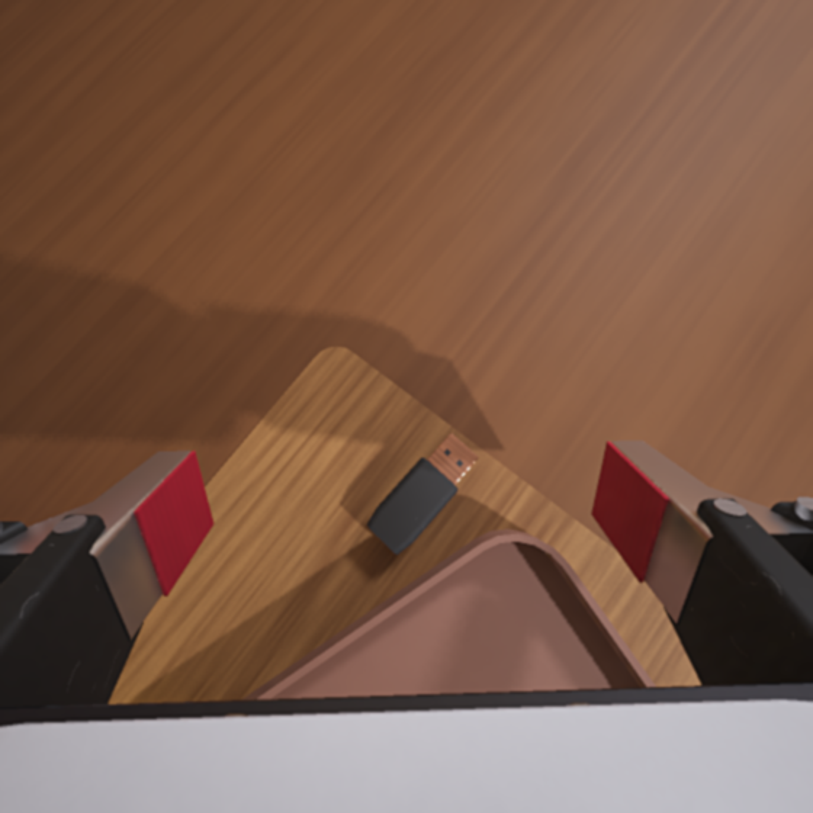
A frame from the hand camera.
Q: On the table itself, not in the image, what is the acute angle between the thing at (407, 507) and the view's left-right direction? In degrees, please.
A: 48
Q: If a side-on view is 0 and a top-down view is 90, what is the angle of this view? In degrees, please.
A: 78
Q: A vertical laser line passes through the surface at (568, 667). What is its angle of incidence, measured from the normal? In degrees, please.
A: 0
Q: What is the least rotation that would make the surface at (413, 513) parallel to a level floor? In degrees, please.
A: 0
